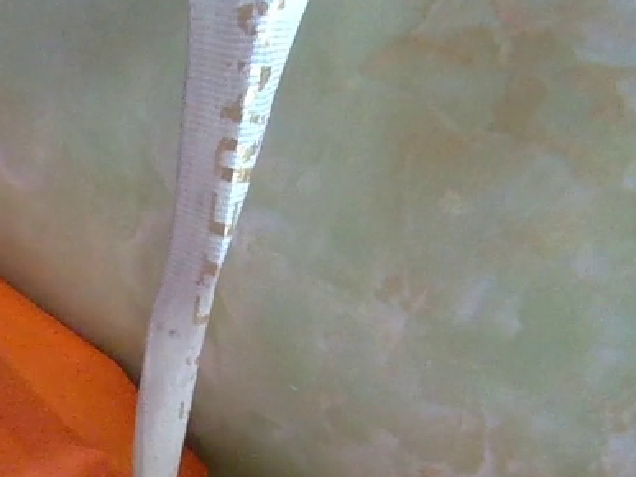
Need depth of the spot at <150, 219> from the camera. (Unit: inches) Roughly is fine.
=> It's roughly 6 inches from the lens.
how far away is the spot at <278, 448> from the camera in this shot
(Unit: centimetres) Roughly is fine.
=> Its depth is about 17 centimetres.
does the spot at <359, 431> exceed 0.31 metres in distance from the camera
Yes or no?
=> no
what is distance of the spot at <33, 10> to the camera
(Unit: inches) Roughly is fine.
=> The depth is 5 inches.
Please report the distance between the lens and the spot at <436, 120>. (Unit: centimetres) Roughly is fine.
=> 11 centimetres or so.
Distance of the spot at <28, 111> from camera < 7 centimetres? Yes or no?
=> no
